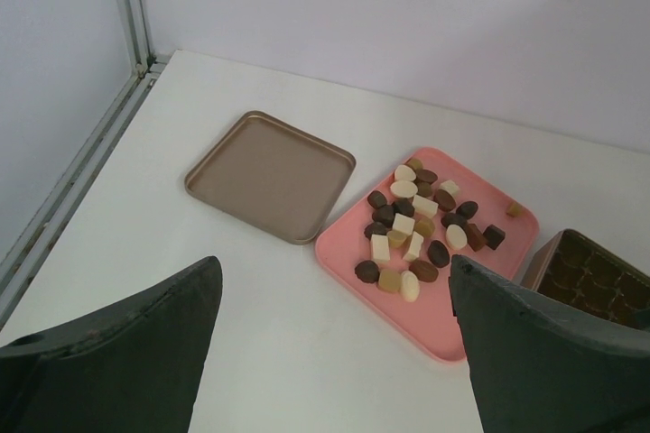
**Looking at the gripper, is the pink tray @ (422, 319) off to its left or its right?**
Right

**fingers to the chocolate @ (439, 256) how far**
Approx. 36.9 cm

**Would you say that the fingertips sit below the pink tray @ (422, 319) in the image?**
No

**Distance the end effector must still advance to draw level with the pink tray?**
Approx. 11.5 cm

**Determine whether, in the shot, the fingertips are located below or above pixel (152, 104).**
Below

